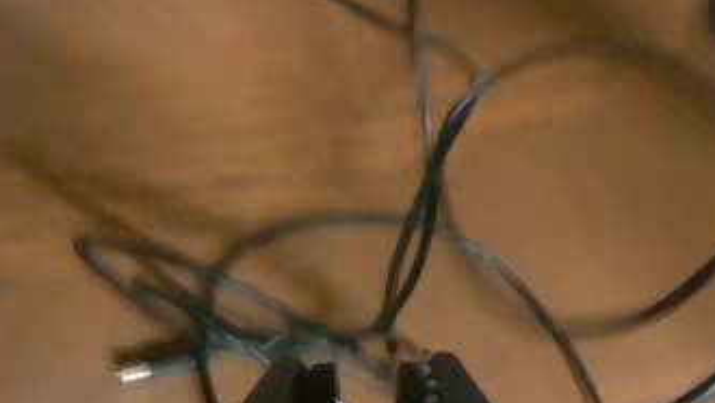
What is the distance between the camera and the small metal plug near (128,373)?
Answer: 0.322 metres
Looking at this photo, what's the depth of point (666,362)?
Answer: 0.436 metres
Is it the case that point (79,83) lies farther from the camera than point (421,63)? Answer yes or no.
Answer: no
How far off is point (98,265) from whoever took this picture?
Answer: 0.332 metres
